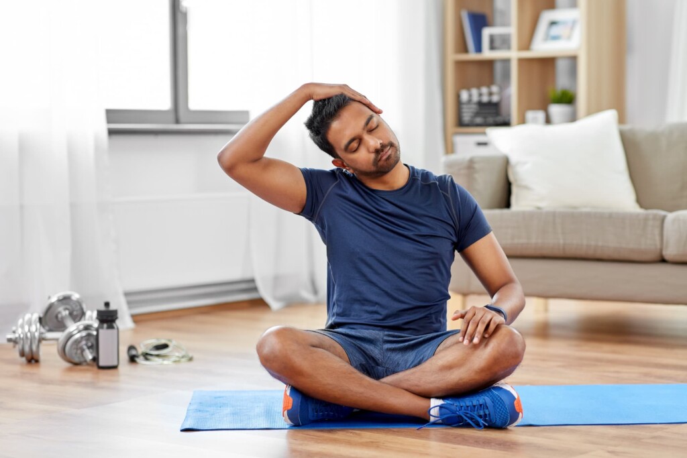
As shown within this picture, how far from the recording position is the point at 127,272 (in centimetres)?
412

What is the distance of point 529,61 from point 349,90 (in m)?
3.23

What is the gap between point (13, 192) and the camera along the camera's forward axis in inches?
141

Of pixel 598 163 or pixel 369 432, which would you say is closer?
pixel 369 432

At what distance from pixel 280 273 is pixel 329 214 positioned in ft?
7.70

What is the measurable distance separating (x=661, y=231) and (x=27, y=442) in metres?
2.21

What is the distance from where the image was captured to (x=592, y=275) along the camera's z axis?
3543 mm

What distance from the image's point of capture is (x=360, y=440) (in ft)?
6.88

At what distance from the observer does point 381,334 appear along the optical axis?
7.45 ft

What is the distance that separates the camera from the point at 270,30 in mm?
4582

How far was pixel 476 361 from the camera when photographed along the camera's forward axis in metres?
2.17

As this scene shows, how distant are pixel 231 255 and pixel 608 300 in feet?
5.80

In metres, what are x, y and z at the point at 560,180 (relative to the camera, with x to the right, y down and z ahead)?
(0.83, -0.18, 3.86)

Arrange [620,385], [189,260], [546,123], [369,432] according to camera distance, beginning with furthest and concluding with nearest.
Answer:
1. [546,123]
2. [189,260]
3. [620,385]
4. [369,432]

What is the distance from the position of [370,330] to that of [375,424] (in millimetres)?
208

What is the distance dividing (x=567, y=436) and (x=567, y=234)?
1.52 m

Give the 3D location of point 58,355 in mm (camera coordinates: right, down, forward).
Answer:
(-940, 418, 3338)

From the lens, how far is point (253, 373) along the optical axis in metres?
2.99

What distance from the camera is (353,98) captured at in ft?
7.48

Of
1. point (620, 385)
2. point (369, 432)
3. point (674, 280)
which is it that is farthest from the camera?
point (674, 280)

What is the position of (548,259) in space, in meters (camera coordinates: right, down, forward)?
(0.74, 0.11, 3.64)

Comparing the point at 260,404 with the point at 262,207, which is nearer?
the point at 260,404

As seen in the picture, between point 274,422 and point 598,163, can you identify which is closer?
point 274,422
